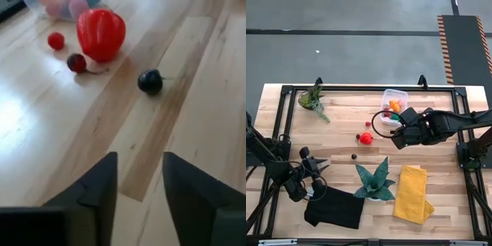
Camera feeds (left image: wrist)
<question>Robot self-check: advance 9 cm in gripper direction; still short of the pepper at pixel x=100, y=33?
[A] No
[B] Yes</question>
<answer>B</answer>
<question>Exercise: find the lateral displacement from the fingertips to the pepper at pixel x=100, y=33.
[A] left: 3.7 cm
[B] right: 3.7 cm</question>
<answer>A</answer>
